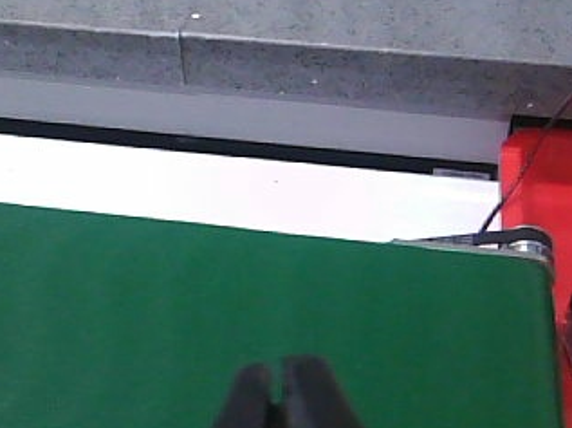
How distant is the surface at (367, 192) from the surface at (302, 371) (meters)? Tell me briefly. Best guess: 0.493 m.
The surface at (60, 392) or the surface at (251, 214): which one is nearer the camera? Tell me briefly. The surface at (60, 392), by the look of it.
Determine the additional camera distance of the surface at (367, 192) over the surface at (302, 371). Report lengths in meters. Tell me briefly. Approximately 0.489 m.
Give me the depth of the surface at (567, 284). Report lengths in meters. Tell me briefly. Roughly 0.522 m from the viewpoint.
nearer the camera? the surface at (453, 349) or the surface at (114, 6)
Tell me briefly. Going with the surface at (453, 349).
